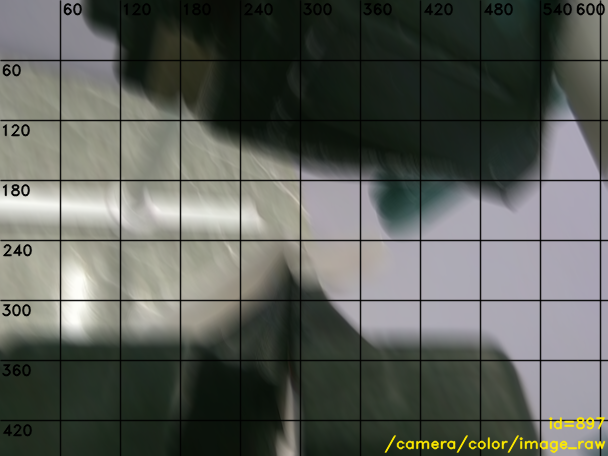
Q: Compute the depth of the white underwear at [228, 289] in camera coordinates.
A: 171 mm.
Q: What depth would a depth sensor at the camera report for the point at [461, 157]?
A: 87 mm.
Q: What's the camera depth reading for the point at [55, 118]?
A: 510 mm.
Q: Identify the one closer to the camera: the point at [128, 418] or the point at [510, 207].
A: The point at [128, 418].
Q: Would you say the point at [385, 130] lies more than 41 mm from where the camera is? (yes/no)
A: Yes.
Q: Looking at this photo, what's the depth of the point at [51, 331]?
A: 393 mm.
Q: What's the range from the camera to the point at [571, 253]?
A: 352 mm.
